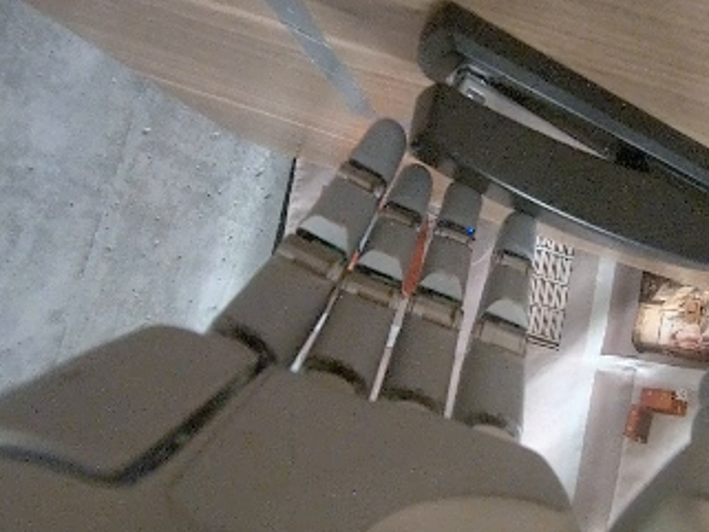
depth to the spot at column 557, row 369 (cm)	51.5
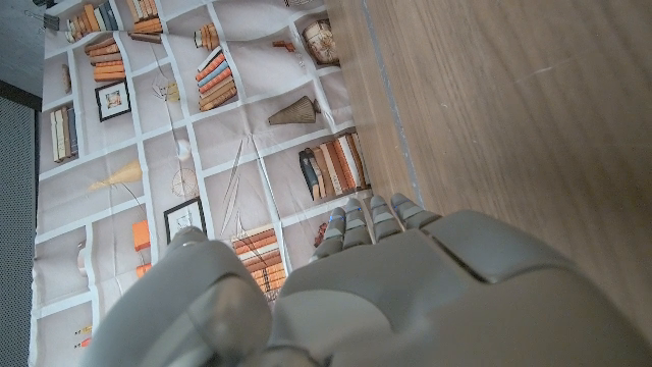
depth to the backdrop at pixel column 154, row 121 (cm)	62.4
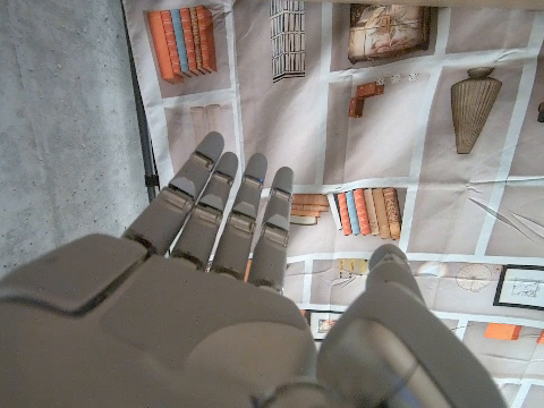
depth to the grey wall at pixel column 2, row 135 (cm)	33.3
